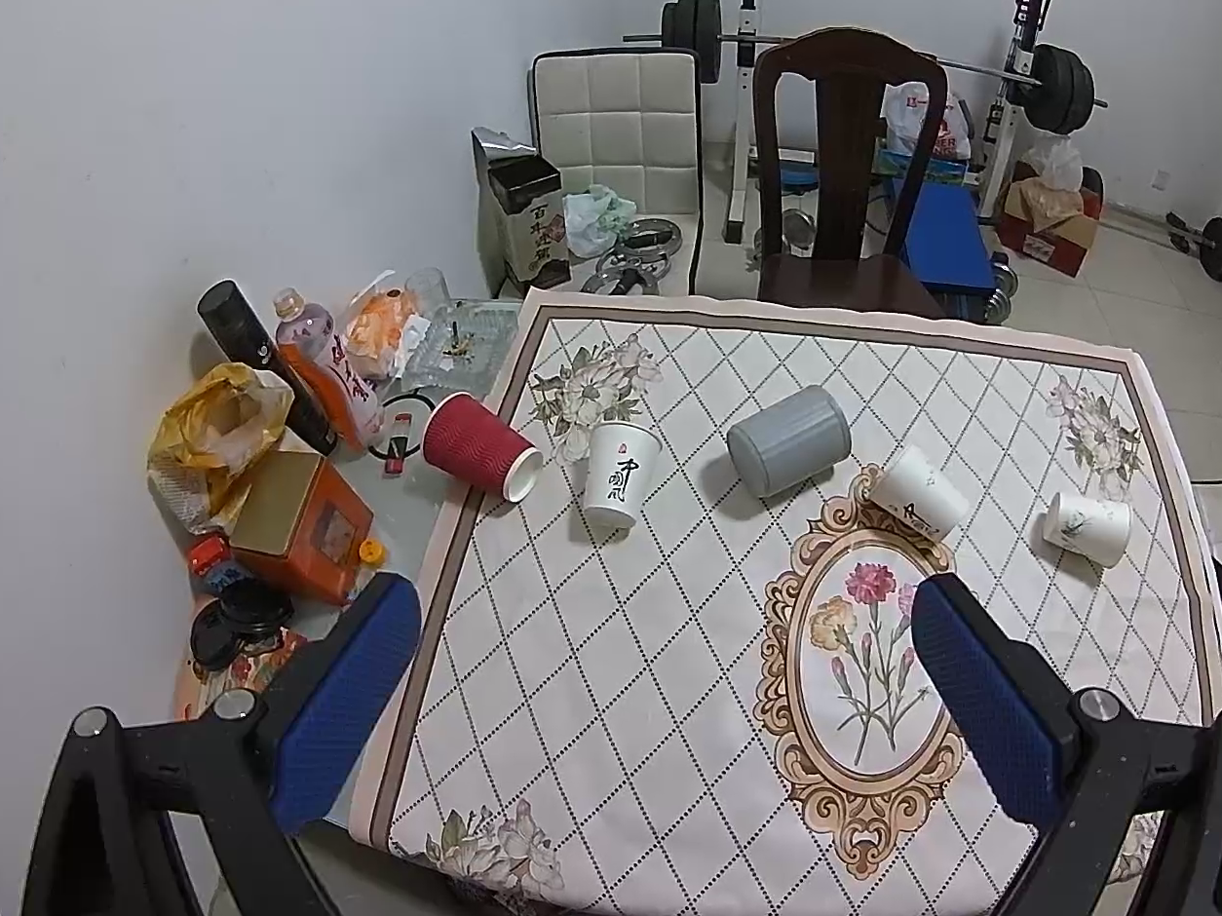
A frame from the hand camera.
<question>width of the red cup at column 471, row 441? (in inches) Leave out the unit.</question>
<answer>2.9</answer>
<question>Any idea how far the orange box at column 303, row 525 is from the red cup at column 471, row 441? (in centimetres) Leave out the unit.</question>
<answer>19.0</answer>
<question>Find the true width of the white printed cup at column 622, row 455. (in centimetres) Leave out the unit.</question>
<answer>6.0</answer>
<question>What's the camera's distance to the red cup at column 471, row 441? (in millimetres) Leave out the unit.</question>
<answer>577</answer>
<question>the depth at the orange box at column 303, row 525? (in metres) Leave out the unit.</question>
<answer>0.477</answer>
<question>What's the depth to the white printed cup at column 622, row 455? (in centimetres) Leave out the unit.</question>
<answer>56.8</answer>
